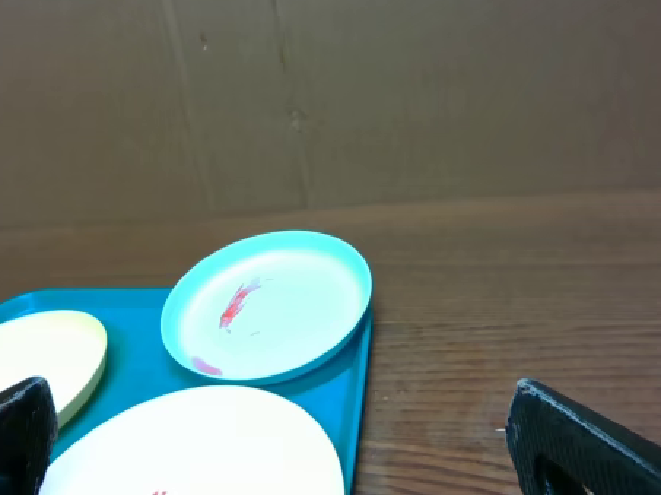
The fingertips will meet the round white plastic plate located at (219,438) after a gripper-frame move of 3.9 cm left, 18.0 cm down and 15.1 cm forward.
